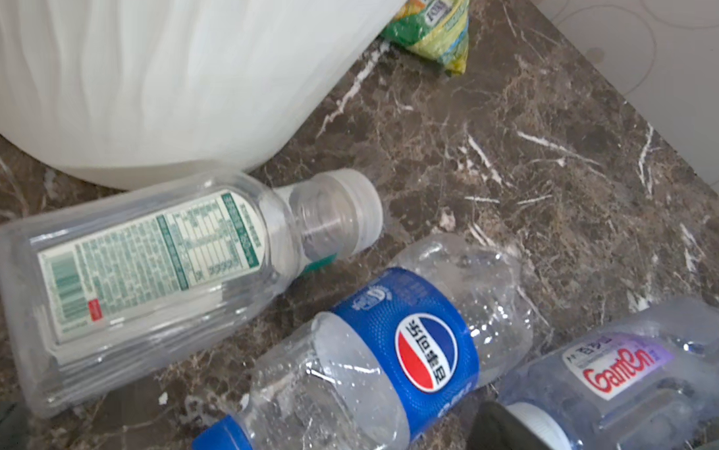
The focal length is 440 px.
Query: How far apart are the surface at (384,81) and the surface at (520,436) in real space, point to point?
Result: Estimated: 27.4 cm.
Query: Depth of the surface at (488,117) from the viewer?
Result: Approximately 38.0 cm.
Query: How much is the distance from the surface at (488,117) to the surface at (127,366)?
Result: 32.5 cm or so.
Query: Pick the nearer of the surface at (544,84) and the surface at (464,233).
Result: The surface at (464,233), I think.
Query: The surface at (665,360) further away than the surface at (384,81)?
Result: no
Query: How much distance separates the camera from the surface at (520,436)?
Result: 9.6 cm from the camera.
Query: What depth does the camera see the surface at (127,366) at?
Result: It's roughly 13.3 cm from the lens.
Query: need distance the surface at (464,233) to the surface at (665,360)
Result: approx 10.7 cm
